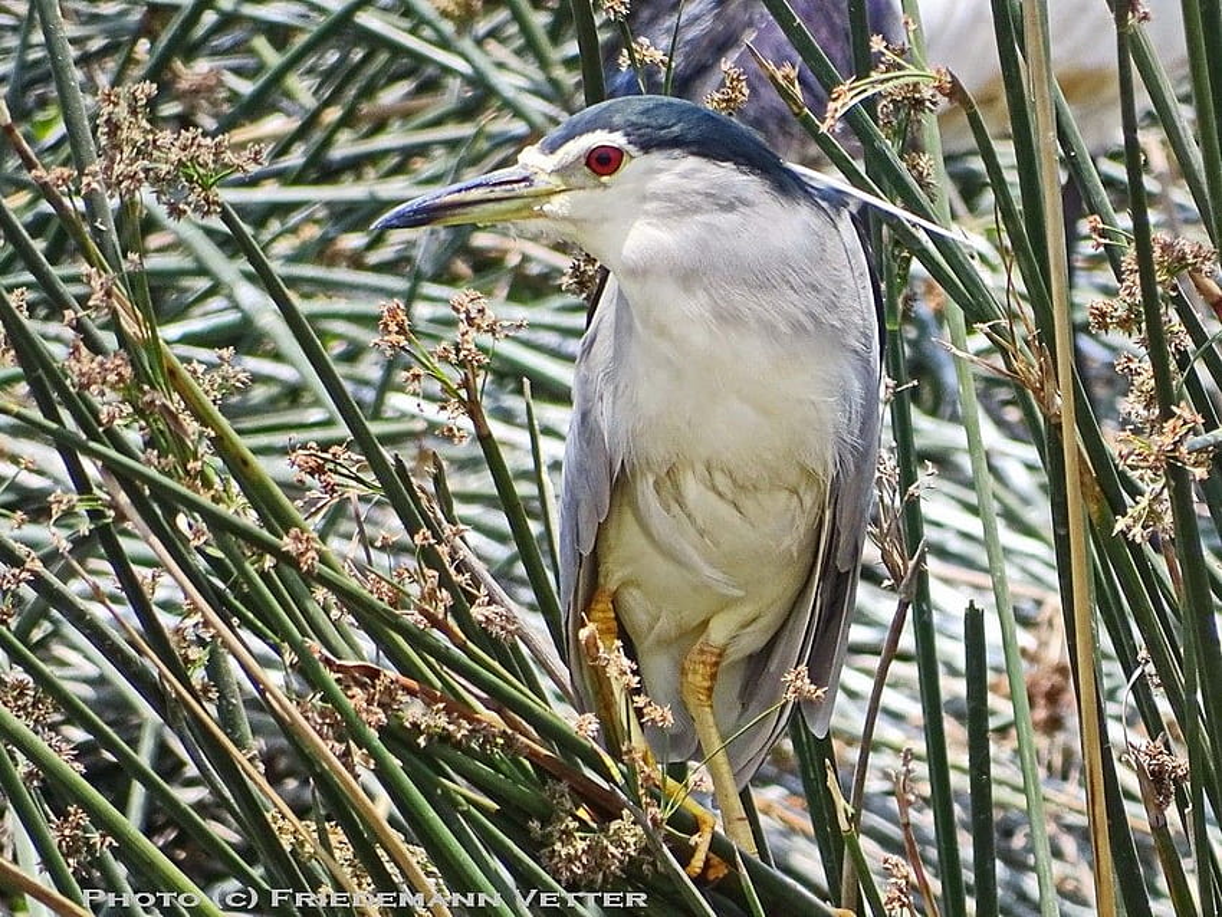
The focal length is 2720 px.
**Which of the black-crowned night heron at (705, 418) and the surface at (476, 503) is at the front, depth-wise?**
black-crowned night heron at (705, 418)

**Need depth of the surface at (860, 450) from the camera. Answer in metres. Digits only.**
1.160

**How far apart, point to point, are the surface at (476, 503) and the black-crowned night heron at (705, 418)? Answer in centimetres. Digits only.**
43.7

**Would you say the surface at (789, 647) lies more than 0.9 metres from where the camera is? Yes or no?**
yes

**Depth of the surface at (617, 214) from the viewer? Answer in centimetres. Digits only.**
109.3

